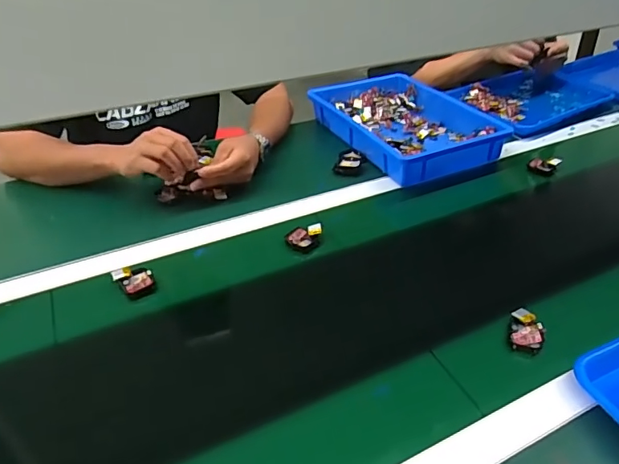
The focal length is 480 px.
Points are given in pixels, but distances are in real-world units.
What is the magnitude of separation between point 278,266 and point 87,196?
14.69 inches

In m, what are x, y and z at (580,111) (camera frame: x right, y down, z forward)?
(0.594, -0.263, 1.009)

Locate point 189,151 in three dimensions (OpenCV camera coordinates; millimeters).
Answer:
(-178, -121, 739)

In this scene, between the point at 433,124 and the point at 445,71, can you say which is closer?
the point at 433,124

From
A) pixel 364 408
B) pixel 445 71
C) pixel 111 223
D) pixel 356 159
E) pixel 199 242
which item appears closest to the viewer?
pixel 364 408

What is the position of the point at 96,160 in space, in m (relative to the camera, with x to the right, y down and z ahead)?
(-0.328, -0.111, 0.777)

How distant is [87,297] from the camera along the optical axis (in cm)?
62.8

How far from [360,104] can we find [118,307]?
0.643m

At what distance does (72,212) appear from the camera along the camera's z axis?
0.790 metres

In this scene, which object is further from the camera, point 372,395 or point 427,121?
point 427,121

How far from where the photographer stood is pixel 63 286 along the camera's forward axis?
0.641 m

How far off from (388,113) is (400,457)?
747 millimetres

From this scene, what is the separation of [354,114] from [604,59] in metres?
0.827

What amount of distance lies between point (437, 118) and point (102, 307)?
73.2 centimetres

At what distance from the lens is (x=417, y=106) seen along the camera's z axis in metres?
1.030

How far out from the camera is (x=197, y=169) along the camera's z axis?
2.456 ft

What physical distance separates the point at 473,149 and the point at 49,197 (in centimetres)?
70.9

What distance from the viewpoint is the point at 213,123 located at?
3.600 ft

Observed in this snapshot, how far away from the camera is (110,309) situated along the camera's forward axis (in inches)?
24.01

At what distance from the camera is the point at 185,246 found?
2.285ft

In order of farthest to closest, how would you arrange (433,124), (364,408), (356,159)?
(433,124)
(356,159)
(364,408)

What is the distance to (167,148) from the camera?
712 mm
